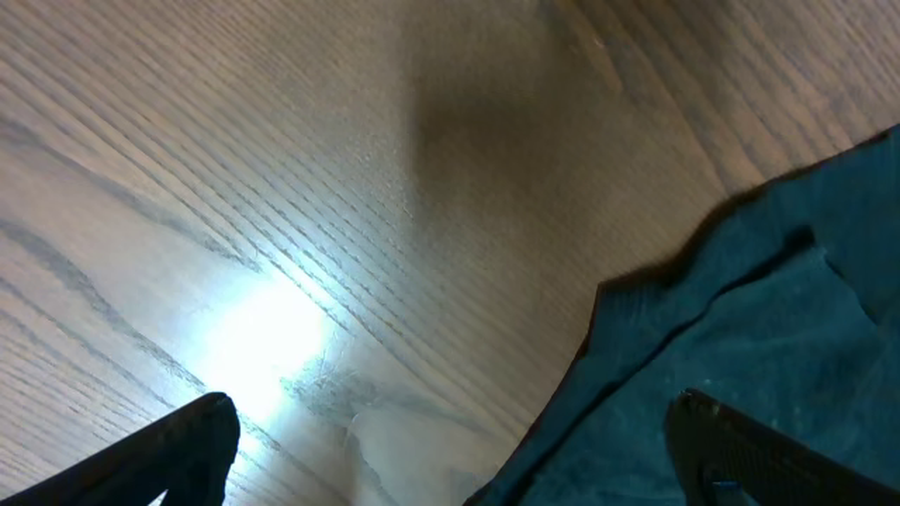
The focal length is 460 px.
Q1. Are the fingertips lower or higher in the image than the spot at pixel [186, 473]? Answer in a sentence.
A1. The fingertips are higher in the image.

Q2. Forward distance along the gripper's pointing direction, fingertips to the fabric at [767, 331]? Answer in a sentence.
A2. It's 0.14 meters.

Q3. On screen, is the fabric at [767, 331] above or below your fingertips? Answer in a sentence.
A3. In the image, the fabric at [767, 331] is above the fingertips.

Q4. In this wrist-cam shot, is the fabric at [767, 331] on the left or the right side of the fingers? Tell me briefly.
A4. Right, judging by the image.

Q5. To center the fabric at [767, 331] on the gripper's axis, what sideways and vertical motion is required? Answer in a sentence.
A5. Move 0.18 meters to the right and 0.08 meters down.

